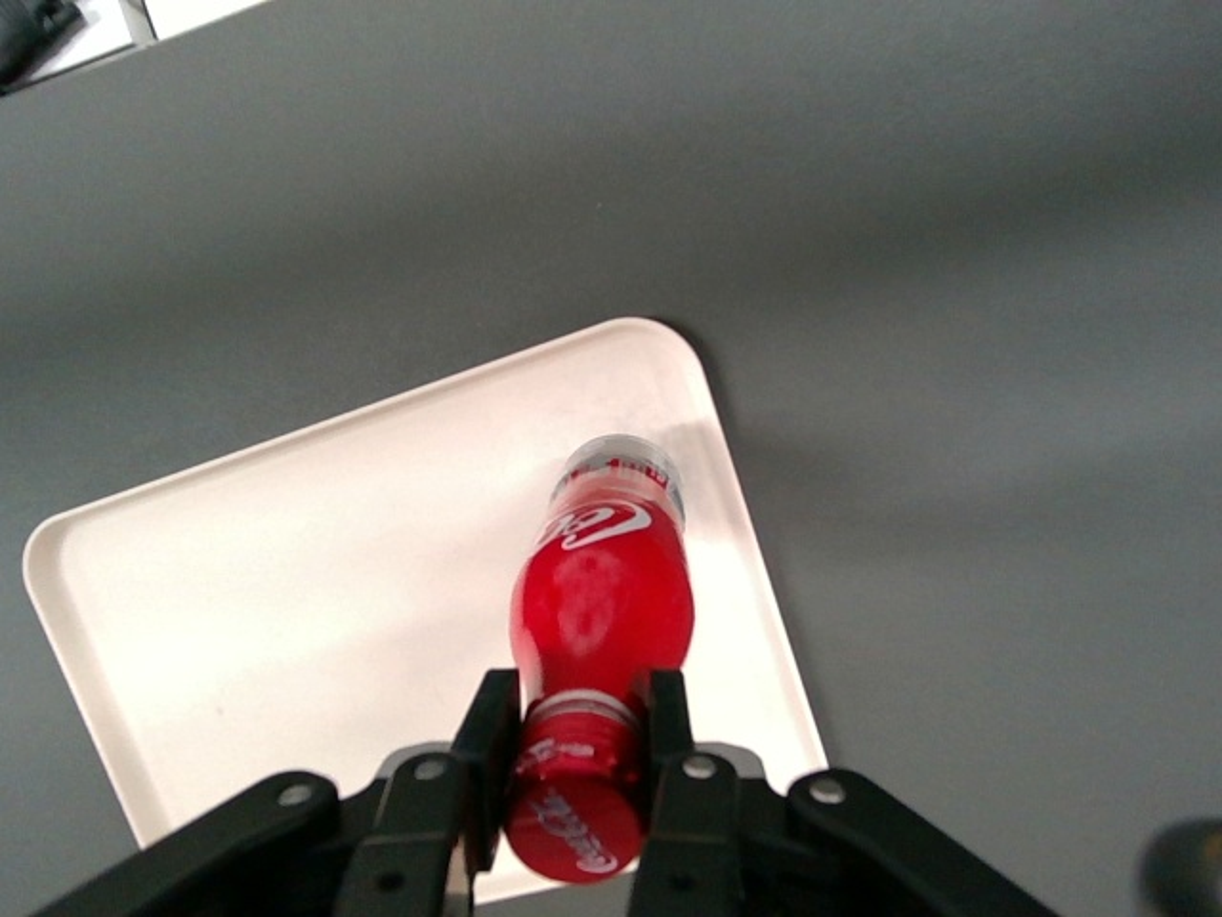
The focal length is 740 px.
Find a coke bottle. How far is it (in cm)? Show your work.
Position in the image: (600, 608)
Opposite edges: (515, 657), (683, 662)
Size in pixels = √((683 − 515)² + (662 − 657)²) = 168 px
True size ≈ 3.9 cm
Depth = focal length × true size ÷ size in pixels = 740 × 3.9 ÷ 168 = 17.2 cm
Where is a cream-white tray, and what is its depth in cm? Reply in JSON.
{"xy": [287, 595], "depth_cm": 38.5}
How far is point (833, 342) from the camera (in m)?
0.336
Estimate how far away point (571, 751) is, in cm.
12.4
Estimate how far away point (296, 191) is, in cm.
35.1
